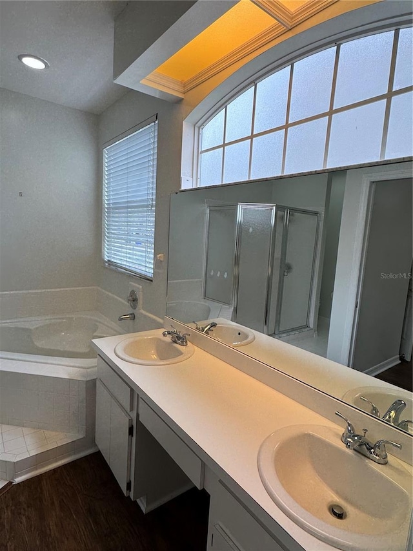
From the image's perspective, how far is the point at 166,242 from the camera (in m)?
2.12

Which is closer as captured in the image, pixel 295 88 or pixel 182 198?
pixel 295 88

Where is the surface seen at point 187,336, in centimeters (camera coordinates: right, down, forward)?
(-12, 39, 191)

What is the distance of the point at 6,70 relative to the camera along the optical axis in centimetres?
218

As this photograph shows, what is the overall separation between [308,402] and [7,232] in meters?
2.81

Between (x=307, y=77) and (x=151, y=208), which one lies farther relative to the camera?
(x=151, y=208)

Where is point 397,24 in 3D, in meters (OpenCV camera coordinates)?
(0.68, -0.89, 1.06)

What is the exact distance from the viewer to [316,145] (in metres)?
1.31

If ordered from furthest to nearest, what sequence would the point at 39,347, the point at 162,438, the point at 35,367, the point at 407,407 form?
the point at 39,347, the point at 35,367, the point at 162,438, the point at 407,407

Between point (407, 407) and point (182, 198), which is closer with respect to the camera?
point (407, 407)

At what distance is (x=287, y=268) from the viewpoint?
1351 mm

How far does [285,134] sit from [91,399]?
1.94 metres

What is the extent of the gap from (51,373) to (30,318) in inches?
44.1

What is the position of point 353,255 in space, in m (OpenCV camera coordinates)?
(0.54, -0.07, 1.09)

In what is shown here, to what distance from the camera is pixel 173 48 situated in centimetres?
142

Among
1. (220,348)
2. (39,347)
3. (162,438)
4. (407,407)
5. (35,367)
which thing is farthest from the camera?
(39,347)

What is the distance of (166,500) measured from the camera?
65.5 inches

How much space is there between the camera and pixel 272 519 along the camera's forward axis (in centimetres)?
72

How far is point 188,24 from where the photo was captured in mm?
1259

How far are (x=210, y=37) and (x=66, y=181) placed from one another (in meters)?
1.99

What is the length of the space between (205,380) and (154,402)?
28 cm

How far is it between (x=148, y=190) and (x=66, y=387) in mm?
1542

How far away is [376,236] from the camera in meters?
1.02
